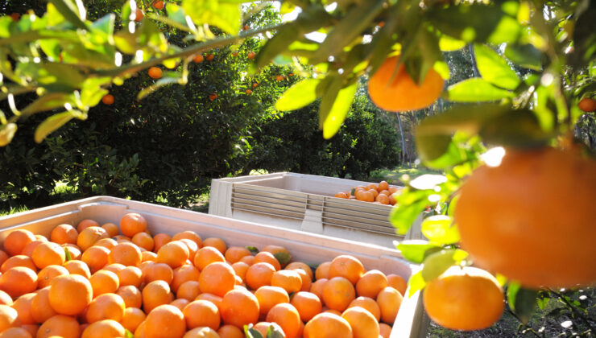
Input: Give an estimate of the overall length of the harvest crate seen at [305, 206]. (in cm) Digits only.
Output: 97.4
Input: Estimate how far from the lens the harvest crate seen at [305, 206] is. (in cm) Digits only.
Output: 222.9
